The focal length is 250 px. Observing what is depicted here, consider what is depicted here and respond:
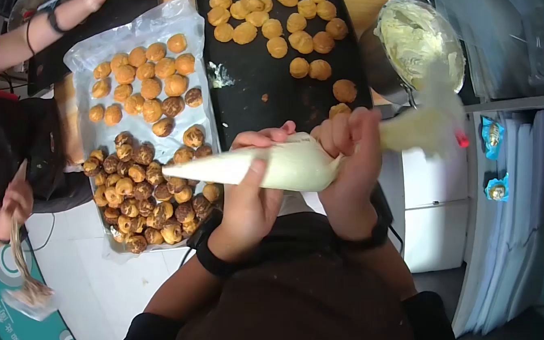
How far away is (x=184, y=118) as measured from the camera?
2.035 ft

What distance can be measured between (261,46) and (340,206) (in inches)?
19.49

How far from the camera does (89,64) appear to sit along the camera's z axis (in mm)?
555

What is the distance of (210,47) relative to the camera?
59.7 cm

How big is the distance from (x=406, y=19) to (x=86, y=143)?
94.3 centimetres

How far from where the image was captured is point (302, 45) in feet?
1.884

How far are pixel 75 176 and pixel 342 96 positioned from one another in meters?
0.891

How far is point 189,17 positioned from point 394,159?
838 mm

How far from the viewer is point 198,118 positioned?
625mm

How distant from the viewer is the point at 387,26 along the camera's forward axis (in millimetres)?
521

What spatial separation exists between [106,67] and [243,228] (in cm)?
64.9

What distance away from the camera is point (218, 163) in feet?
0.808

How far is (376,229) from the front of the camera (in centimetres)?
29.9

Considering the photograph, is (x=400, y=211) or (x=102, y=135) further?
(x=400, y=211)

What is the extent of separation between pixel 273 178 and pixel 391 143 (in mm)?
131

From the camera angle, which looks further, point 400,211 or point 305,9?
point 400,211

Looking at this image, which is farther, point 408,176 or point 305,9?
point 408,176

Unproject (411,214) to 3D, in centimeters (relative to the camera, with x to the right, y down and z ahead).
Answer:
(57.9, 17.5, 90.0)

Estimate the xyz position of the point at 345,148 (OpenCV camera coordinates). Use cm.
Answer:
(7.9, -2.4, 26.1)

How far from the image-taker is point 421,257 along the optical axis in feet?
2.808

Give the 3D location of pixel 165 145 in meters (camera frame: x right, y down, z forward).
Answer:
(-0.284, -0.067, 0.623)
